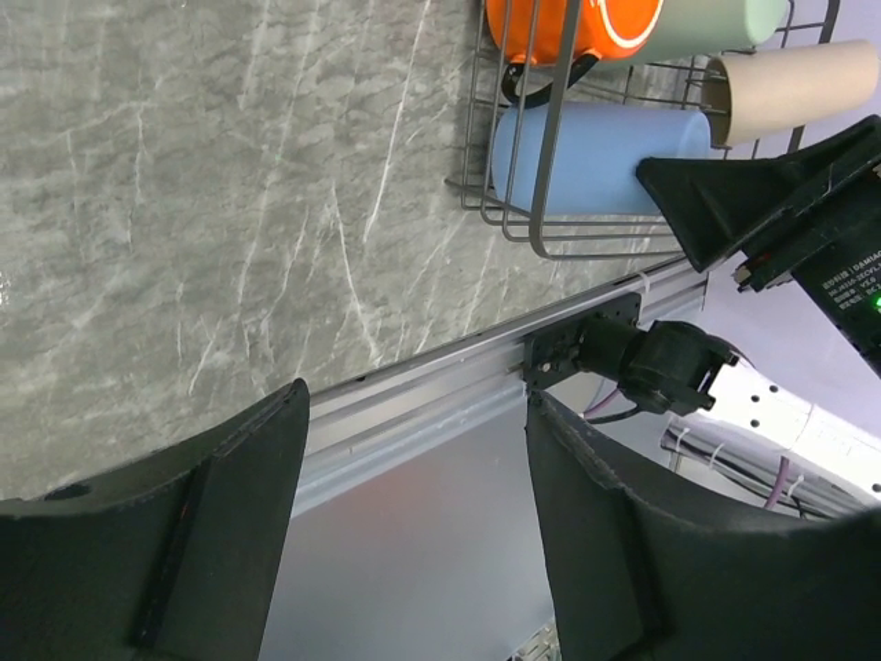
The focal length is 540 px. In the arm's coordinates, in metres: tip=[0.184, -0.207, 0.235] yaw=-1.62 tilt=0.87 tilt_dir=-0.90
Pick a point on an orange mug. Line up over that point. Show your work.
Orange mug: pixel (616, 28)
Going straight down, the gripper lands at: (170, 260)
Offset right in the image ≈ 0.242 m
Offset up in the image ≈ 0.131 m
Image right, in the arm's axes = (cos(yaw), sin(yaw)) = (cos(-1.62), sin(-1.62)) = (-0.049, -0.999)
Image up, in the arm's axes = (-sin(yaw), cos(yaw)) = (0.999, -0.049)
Move = offset right · image right + offset up · image up = 0.242 · (-0.049, -0.999) + 0.131 · (0.999, -0.049) = (0.119, -0.248) m
Target = tip + move = (0.184, -0.207) + (0.119, -0.248) = (0.303, -0.455) m
Length of the move = √(0.119² + (-0.248)²) = 0.275 m
Lined up before the move (within 0.02 m)? 0.275 ≥ 0.02, so no
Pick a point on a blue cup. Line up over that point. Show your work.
Blue cup: pixel (603, 141)
Going straight down, the gripper lands at: (170, 260)
Offset right in the image ≈ 0.225 m
Offset up in the image ≈ 0.066 m
Image right, in the arm's axes = (cos(yaw), sin(yaw)) = (cos(-1.62), sin(-1.62)) = (-0.049, -0.999)
Image up, in the arm's axes = (-sin(yaw), cos(yaw)) = (0.999, -0.049)
Move = offset right · image right + offset up · image up = 0.225 · (-0.049, -0.999) + 0.066 · (0.999, -0.049) = (0.055, -0.228) m
Target = tip + move = (0.184, -0.207) + (0.055, -0.228) = (0.239, -0.435) m
Length of the move = √(0.055² + (-0.228)²) = 0.235 m
Lined up before the move (within 0.02 m)? 0.235 ≥ 0.02, so no
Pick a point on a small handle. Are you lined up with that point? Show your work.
Small handle: pixel (582, 65)
Going straight down, the gripper lands at: (170, 260)
Offset right in the image ≈ 0.230 m
Offset up in the image ≈ 0.110 m
Image right, in the arm's axes = (cos(yaw), sin(yaw)) = (cos(-1.62), sin(-1.62)) = (-0.049, -0.999)
Image up, in the arm's axes = (-sin(yaw), cos(yaw)) = (0.999, -0.049)
Move = offset right · image right + offset up · image up = 0.230 · (-0.049, -0.999) + 0.110 · (0.999, -0.049) = (0.099, -0.235) m
Target = tip + move = (0.184, -0.207) + (0.099, -0.235) = (0.283, -0.442) m
Length of the move = √(0.099² + (-0.235)²) = 0.255 m
Lined up (within 0.02 m)? 0.255 ≥ 0.02, so no
